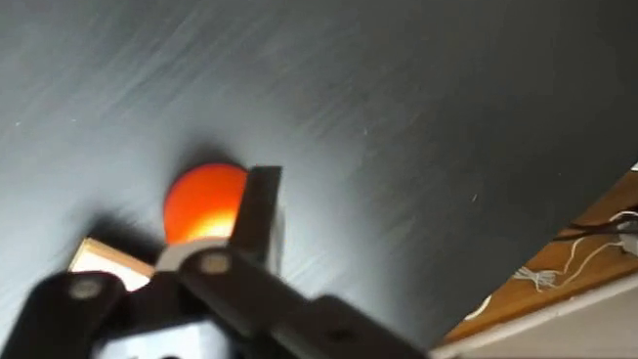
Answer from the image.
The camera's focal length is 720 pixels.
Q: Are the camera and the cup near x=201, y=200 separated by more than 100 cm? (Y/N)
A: N.
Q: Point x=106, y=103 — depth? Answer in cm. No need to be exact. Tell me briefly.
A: The camera sees point x=106, y=103 at a depth of 52 cm.
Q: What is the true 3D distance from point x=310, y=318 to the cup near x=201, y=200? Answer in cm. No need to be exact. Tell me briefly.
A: The cup near x=201, y=200 lies at a distance from point x=310, y=318 of about 42 cm.
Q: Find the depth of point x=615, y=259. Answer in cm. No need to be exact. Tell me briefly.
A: In this image, the depth of point x=615, y=259 is roughly 126 cm.
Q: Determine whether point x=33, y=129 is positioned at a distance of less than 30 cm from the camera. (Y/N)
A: N.
